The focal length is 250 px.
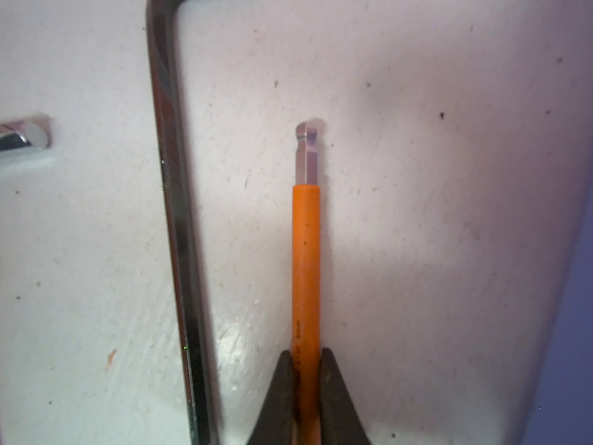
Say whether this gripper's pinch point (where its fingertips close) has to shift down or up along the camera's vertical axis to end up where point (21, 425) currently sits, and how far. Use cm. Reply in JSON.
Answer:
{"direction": "down", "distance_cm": 3.0}

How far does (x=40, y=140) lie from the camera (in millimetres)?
103

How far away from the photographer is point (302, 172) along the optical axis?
0.297 ft

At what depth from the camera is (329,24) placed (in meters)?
0.096

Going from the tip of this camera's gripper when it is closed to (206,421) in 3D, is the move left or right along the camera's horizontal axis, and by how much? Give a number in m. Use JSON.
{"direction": "left", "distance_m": 0.036}

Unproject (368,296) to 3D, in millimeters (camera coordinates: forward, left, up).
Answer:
(96, -28, -27)

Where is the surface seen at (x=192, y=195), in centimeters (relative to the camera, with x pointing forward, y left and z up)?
(10.1, 4.1, 1.0)

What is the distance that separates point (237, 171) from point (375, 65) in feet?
0.216

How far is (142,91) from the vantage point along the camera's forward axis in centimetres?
10.3

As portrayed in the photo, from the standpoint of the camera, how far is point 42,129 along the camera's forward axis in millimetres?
107

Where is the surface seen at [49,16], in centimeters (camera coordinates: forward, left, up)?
(10.7, 10.3, 8.1)

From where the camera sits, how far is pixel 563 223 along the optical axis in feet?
0.292

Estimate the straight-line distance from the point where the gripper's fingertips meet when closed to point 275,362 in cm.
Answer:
1.1

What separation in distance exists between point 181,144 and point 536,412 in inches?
6.45

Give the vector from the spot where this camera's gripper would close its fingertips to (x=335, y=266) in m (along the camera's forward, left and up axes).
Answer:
(0.002, -0.014, 0.034)

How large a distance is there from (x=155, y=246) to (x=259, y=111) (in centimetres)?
6.6

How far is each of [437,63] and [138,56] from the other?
0.118 meters

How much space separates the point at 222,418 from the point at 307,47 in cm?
14.2

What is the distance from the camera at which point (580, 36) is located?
8.8 cm

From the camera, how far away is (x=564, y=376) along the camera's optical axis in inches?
3.43

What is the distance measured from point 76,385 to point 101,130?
0.100m

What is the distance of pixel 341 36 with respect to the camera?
0.315 ft
